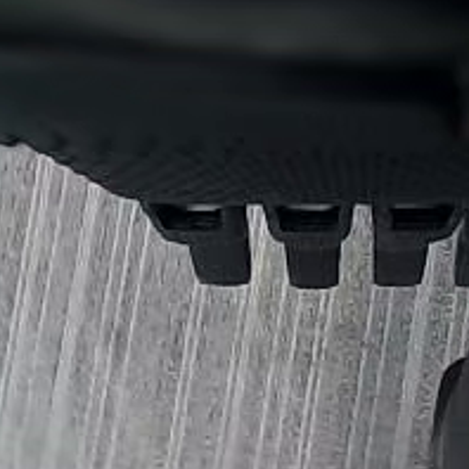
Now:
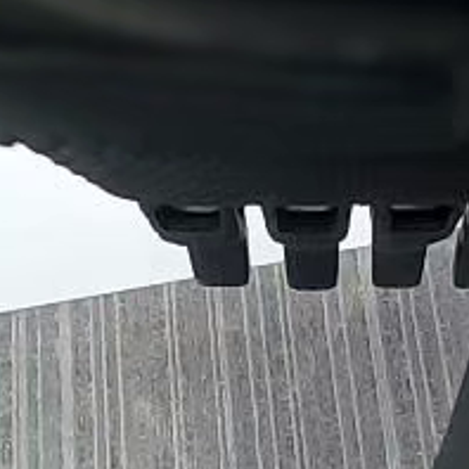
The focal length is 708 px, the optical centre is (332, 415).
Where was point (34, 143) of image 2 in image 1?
on the gripper
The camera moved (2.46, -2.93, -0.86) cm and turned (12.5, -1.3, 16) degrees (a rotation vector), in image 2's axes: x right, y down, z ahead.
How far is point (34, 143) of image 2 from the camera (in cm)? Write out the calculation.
Same point in image 1: it moves with the camera, so can't triangulate
Depth by eye ≈ 6.1 cm
